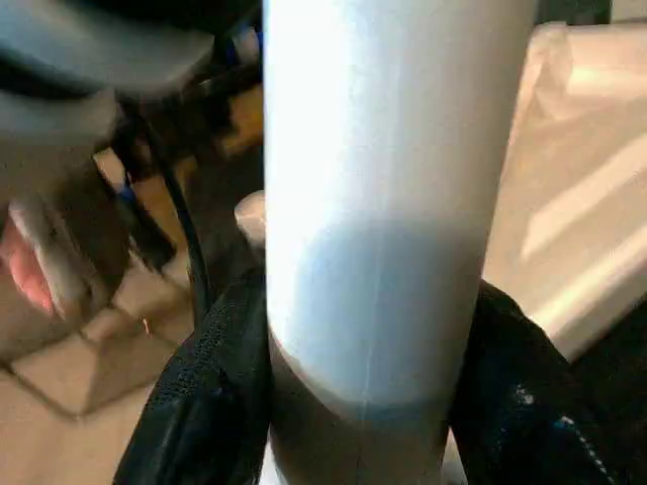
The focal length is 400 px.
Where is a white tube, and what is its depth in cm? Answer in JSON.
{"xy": [391, 93], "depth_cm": 5.1}
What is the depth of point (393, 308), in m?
0.063
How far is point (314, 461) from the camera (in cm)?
7.9
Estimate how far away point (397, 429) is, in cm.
7.3
